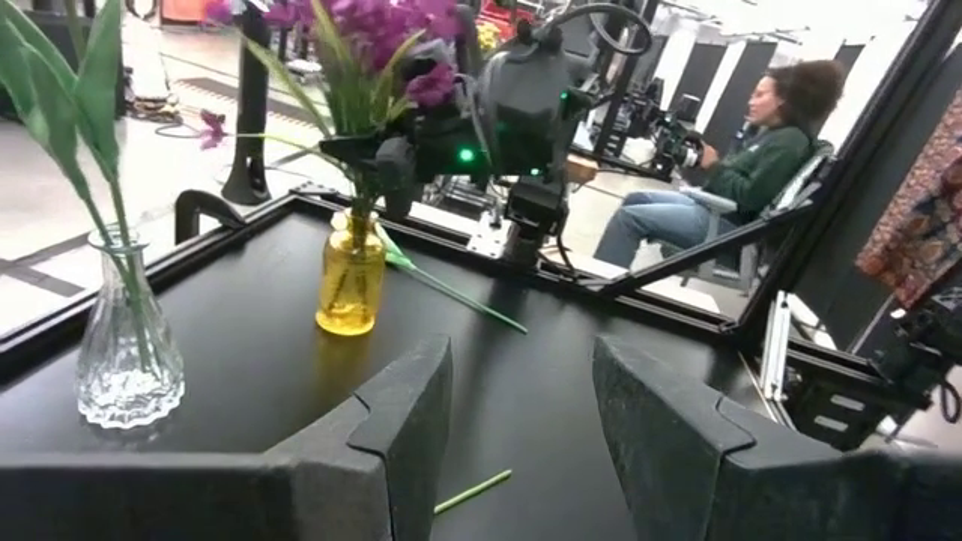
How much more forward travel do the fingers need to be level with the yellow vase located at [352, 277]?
358 mm
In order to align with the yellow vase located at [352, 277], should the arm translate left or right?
Left
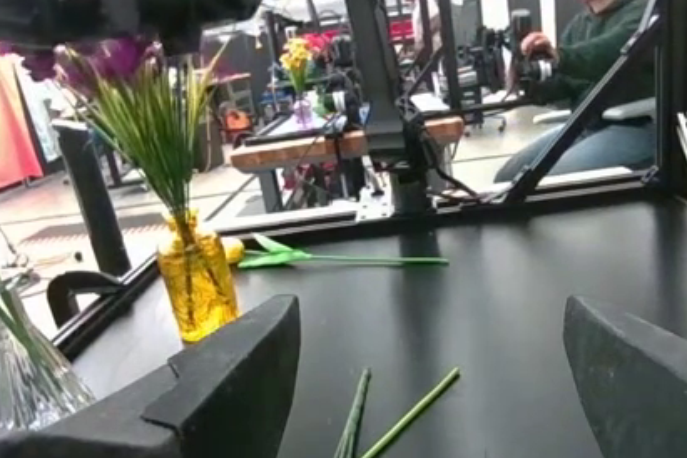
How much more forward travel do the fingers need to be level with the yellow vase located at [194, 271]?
368 mm
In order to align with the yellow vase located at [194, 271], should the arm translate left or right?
Left
